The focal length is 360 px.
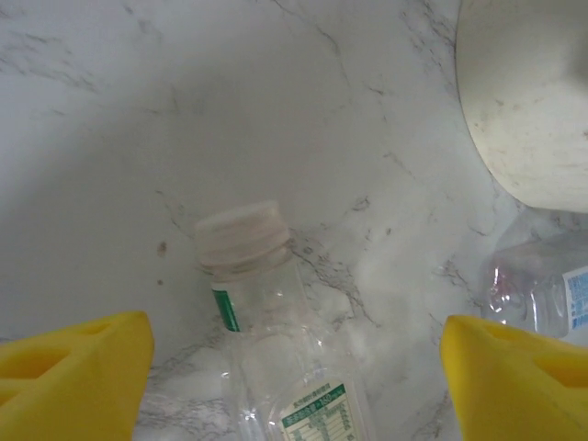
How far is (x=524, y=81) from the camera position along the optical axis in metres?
0.206

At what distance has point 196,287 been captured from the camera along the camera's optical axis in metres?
0.180

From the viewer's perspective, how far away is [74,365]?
67 millimetres

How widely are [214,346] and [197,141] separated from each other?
0.344 feet

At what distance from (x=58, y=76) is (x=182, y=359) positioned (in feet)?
0.464

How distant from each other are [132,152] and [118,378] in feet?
0.376

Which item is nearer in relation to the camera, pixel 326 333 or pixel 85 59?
pixel 85 59

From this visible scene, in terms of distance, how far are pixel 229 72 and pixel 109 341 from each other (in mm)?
148

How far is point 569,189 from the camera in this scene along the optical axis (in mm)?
228

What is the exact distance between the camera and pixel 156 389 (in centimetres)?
17.3

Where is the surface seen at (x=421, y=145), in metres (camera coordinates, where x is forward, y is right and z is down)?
(0.237, 0.085, -0.048)

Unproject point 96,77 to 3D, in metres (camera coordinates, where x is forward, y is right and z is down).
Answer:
(0.159, -0.088, -0.063)

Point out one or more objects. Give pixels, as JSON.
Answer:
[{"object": "green-label bottle", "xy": [276, 312]}]

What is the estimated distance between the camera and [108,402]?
0.249ft

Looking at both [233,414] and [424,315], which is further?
[424,315]

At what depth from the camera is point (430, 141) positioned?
0.240 m

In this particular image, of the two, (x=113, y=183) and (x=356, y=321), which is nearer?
(x=113, y=183)

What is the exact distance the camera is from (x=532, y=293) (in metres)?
0.226
